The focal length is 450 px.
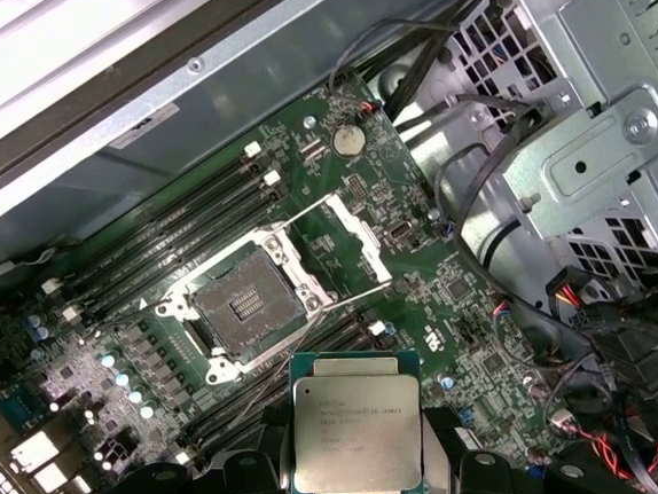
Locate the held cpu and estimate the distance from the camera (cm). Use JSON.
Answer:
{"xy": [355, 428], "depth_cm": 14.6}

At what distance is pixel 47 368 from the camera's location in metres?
0.290

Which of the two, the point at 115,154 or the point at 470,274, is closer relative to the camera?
the point at 115,154

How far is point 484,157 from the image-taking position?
31.2 centimetres

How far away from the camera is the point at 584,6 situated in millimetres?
215

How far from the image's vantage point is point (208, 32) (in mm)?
139

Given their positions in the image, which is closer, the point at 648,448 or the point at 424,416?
the point at 424,416

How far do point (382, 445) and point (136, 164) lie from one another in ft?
0.525

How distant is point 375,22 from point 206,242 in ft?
0.537

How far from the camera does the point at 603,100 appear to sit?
0.221 metres

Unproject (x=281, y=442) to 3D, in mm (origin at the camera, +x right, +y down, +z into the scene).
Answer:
(-13, 54, 124)

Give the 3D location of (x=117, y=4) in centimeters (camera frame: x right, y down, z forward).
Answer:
(-13.6, -15.7, 28.9)

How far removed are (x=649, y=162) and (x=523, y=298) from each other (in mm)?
125

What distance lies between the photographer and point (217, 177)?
0.945ft

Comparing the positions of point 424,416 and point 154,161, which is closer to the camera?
point 424,416

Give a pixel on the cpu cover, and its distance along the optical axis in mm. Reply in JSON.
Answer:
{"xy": [369, 244], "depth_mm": 300}

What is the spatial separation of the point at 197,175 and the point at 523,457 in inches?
11.71

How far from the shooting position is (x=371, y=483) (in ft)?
0.475

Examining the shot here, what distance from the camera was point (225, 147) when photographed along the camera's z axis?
0.936ft
